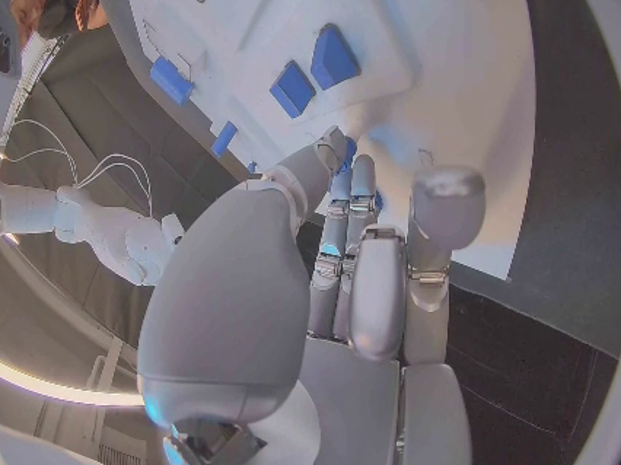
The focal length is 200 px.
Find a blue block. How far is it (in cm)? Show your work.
Pixel: (334, 61)
Opposite edges: (319, 37), (340, 80)
Span in pixels = √((340 − 319)² + (80 − 37)²) = 48 px
True span ≈ 1.9 cm
Depth = focal length × true span / span in pixels = 200 × 1.9 / 48 = 7.9 cm
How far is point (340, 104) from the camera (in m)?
0.107
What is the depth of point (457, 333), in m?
0.408
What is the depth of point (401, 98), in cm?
8.5
